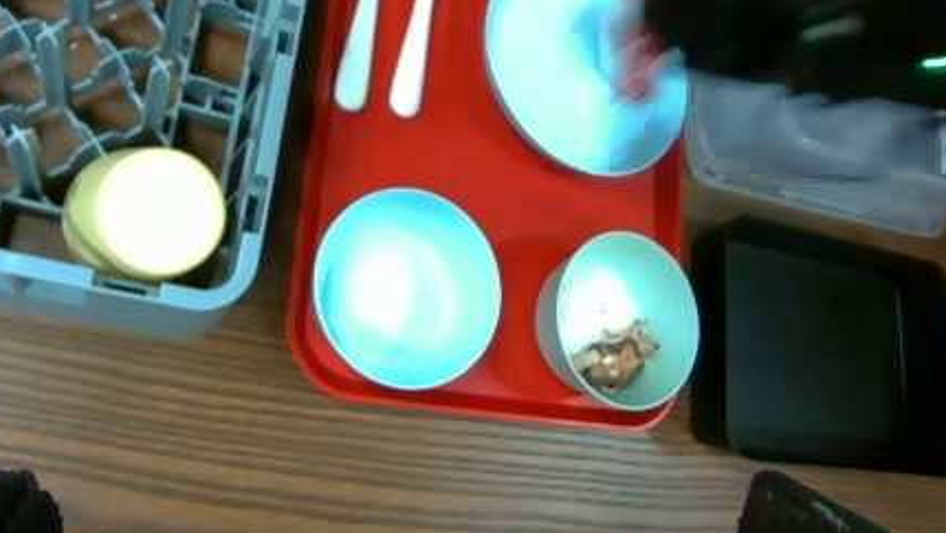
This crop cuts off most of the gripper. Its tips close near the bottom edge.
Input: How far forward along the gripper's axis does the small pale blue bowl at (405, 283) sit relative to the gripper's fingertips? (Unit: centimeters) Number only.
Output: 34.1
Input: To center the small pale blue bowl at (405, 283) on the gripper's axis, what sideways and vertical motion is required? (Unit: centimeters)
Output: right by 0.4, down by 15.0
